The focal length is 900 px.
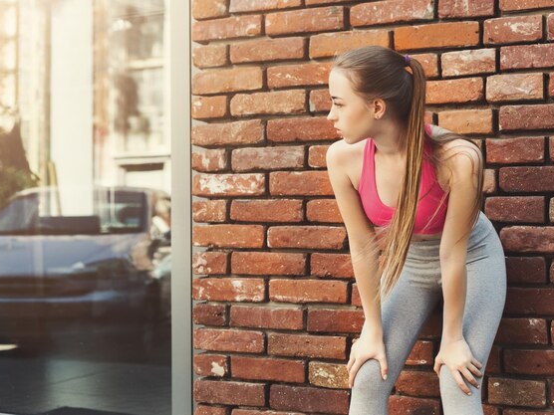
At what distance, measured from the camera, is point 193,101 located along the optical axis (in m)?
3.47

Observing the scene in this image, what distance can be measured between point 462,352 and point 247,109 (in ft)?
4.29

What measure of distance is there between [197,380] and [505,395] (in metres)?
1.17

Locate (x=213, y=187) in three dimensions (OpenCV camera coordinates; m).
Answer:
(-0.24, -0.08, 3.44)

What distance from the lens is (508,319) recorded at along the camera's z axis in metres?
3.04

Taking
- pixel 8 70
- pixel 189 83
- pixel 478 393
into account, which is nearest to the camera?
pixel 478 393

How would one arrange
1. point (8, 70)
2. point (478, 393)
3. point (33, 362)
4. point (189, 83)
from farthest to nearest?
point (8, 70)
point (33, 362)
point (189, 83)
point (478, 393)

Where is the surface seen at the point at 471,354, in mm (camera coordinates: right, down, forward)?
(554, 419, 2565)

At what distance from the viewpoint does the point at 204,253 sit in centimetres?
346

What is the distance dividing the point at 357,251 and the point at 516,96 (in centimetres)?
79

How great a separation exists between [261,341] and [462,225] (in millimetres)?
1118

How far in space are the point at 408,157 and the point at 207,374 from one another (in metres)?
1.36

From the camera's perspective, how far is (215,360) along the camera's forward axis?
344cm

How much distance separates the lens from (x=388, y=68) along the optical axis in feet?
8.28

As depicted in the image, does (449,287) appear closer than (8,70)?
Yes

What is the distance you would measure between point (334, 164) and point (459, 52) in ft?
2.24

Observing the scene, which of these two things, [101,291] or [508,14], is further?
[101,291]

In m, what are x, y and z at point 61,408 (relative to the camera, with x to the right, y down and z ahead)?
(-1.07, 1.00, 4.49)

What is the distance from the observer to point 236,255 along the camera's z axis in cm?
340

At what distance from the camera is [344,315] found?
324 centimetres

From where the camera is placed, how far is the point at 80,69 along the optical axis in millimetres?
10601

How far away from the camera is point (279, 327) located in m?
3.35

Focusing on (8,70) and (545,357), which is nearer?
(545,357)
